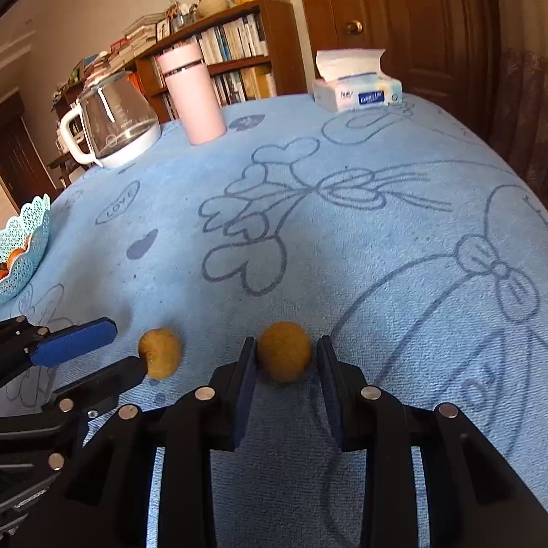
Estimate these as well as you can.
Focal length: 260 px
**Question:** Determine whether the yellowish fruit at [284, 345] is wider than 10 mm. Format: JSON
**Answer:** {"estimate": true}

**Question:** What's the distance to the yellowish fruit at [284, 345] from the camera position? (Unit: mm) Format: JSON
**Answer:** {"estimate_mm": 108}

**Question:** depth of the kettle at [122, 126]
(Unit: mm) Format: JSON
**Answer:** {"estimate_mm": 343}

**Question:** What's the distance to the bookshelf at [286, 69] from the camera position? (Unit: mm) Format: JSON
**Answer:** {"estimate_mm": 802}

